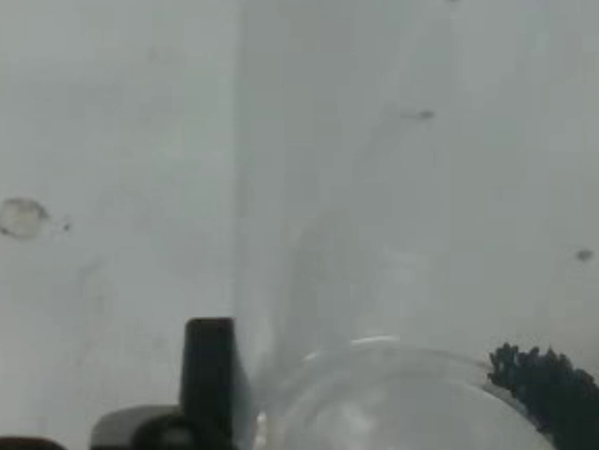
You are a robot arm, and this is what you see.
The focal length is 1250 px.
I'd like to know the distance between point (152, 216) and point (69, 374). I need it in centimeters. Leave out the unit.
5
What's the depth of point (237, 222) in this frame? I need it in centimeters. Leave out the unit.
29
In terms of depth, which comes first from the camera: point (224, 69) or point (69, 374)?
point (69, 374)
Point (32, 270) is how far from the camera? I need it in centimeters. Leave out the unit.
27
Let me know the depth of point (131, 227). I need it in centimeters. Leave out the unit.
28
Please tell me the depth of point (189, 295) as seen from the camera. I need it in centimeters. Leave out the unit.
27
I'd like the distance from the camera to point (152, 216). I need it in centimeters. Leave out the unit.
29
